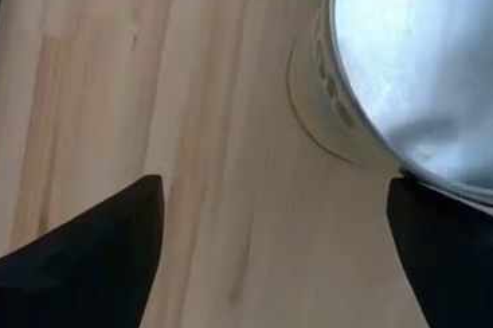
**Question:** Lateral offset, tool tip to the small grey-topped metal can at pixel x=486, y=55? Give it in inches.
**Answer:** 1.3 inches to the right

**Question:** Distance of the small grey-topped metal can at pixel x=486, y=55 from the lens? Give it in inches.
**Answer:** approximately 3.1 inches

